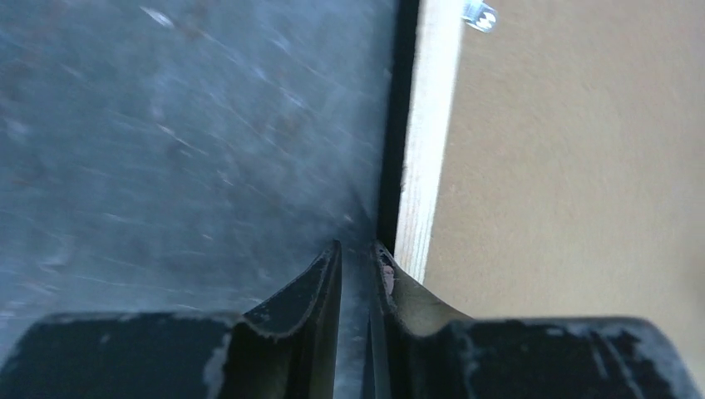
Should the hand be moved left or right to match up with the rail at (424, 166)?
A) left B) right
B

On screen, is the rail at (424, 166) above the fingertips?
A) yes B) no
A

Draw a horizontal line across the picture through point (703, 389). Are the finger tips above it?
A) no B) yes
B

